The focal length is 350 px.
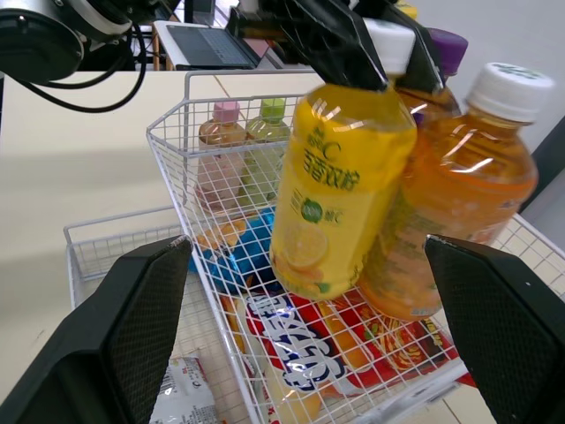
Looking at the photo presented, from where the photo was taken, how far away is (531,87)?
153 mm

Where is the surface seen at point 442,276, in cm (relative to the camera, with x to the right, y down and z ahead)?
(4.5, 1.8, 9.5)

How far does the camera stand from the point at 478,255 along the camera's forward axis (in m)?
0.078

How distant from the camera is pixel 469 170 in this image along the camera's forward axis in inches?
6.64

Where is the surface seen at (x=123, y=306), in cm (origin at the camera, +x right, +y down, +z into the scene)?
(-2.9, 1.7, 6.3)

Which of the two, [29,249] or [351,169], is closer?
[351,169]

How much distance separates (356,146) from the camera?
0.151 metres

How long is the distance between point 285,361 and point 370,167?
0.183 metres

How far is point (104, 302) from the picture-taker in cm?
6.3

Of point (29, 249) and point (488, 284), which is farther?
point (29, 249)

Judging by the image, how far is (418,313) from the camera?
0.790 feet

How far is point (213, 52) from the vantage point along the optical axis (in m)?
1.197

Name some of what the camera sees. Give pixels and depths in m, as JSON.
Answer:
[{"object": "orange tea bottle", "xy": [458, 212], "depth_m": 0.180}]

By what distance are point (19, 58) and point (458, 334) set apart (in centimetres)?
34.2

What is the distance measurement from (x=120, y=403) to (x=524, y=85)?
188 millimetres

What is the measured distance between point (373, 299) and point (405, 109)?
14.1 cm

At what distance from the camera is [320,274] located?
21.1 cm

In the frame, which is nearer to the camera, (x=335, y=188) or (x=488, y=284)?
(x=488, y=284)
